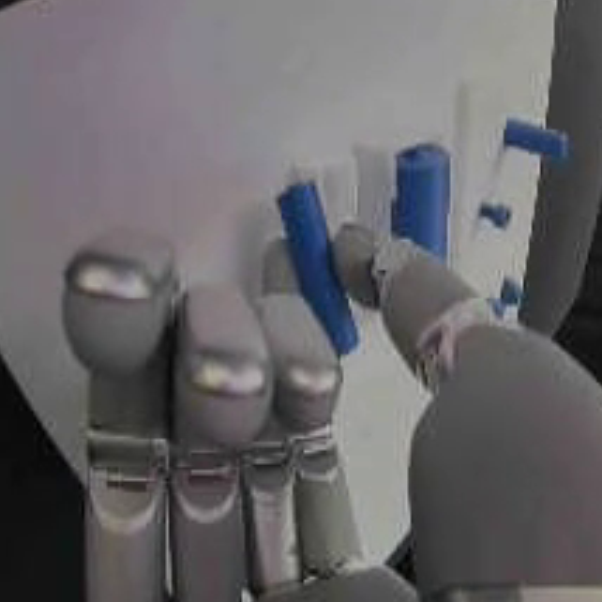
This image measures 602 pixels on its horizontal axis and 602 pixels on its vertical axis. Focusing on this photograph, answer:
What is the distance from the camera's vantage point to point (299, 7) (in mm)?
128

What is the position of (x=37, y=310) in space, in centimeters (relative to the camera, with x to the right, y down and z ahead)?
(-8.2, 0.0, 10.4)

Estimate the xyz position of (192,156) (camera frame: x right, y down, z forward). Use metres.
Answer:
(-0.037, -0.039, 0.123)

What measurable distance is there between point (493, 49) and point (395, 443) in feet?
0.752

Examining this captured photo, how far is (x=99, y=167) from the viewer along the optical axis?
0.105 meters

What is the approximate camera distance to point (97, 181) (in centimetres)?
10.6

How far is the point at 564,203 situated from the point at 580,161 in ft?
0.210

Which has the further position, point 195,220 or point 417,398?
point 417,398

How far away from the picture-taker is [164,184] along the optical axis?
0.120 metres

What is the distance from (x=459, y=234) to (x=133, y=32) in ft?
0.673

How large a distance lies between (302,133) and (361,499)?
200mm

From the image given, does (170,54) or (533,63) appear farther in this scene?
(533,63)

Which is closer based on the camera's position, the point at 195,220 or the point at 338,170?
the point at 195,220

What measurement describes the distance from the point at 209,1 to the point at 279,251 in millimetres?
77

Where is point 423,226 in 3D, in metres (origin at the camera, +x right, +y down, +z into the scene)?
(0.053, -0.027, 0.159)

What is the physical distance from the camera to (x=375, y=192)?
17.8 cm

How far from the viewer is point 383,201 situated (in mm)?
183

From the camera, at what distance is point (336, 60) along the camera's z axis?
143 mm

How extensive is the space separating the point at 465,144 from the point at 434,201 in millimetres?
79

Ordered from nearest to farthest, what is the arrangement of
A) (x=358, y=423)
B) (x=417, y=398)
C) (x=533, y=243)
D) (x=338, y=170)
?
(x=338, y=170) → (x=358, y=423) → (x=417, y=398) → (x=533, y=243)

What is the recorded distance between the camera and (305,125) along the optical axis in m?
0.145

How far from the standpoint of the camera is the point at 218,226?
0.446ft

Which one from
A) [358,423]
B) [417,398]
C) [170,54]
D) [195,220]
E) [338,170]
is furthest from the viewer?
[417,398]
